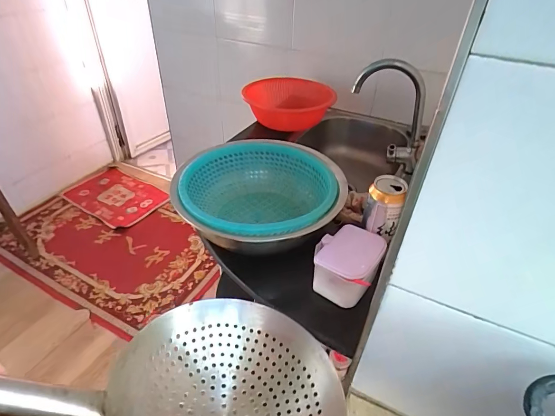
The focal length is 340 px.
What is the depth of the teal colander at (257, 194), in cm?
71.0
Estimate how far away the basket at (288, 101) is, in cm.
113.9
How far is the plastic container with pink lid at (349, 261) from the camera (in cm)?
58.3
